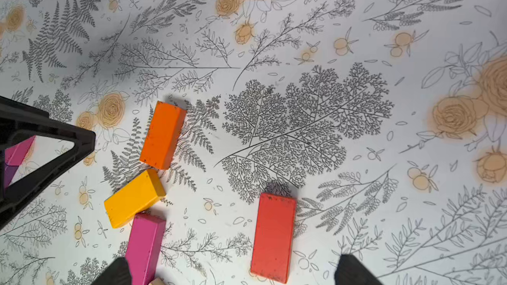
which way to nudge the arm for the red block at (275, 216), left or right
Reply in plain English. From the hand's current position, the red block at (275, 216) is to the right.
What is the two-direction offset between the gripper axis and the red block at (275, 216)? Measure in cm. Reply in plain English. The sideways and vertical offset from the gripper's axis to the red block at (275, 216) is 3.5 centimetres right and 7.0 centimetres down.
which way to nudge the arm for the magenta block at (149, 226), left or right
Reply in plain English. From the hand's current position, the magenta block at (149, 226) is to the left.
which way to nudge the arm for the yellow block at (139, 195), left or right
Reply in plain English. From the hand's current position, the yellow block at (139, 195) is to the left.
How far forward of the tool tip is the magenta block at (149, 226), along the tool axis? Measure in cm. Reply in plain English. To be level with the magenta block at (149, 226), the gripper must still advance 11.7 centimetres.
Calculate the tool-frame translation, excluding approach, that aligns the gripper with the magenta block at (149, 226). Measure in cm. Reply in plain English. The in-plane displacement from the gripper axis to the magenta block at (149, 226) amounts to 7.9 centimetres left and 10.5 centimetres down.
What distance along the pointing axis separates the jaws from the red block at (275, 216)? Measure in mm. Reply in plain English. Depth-wise, along the approach, the red block at (275, 216) lies in front of the fingers by 95 millimetres.
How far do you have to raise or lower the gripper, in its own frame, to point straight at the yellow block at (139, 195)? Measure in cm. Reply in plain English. In the gripper frame, the vertical correction needed to align with the yellow block at (139, 195) is 8.7 centimetres down.
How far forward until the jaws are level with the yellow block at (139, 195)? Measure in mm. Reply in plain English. The approach depth from the fingertips to the yellow block at (139, 195) is about 137 millimetres.
